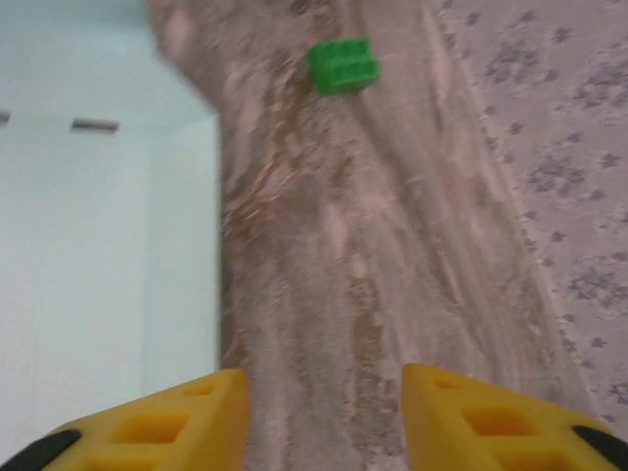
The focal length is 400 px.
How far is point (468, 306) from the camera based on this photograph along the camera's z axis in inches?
13.02

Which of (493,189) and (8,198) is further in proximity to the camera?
(493,189)

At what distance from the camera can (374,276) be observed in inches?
11.28

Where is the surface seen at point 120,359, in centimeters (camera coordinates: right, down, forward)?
(-8.8, 5.6, 18.3)

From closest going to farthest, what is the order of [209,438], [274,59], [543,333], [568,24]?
[209,438]
[274,59]
[568,24]
[543,333]

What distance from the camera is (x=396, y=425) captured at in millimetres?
273

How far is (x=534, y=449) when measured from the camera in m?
0.058

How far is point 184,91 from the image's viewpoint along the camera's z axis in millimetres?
182

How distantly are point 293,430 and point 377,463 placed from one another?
0.223 feet

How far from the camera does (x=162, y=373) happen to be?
18.3 cm

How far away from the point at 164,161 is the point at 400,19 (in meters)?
0.268

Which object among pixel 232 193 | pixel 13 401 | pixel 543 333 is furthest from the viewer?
pixel 543 333

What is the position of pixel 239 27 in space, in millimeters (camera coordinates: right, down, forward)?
(-50, -139, 267)

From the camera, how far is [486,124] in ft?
1.321

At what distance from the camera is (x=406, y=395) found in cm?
9.0

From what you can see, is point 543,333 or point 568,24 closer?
point 568,24

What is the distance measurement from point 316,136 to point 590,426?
0.806 feet

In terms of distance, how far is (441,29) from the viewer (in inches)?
15.40

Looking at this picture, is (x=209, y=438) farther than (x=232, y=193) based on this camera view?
No

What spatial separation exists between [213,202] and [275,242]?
7.4 cm

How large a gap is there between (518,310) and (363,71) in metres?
0.253

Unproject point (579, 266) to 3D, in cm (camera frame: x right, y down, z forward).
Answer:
(25.7, 3.0, 38.2)

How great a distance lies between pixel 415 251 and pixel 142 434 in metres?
0.264
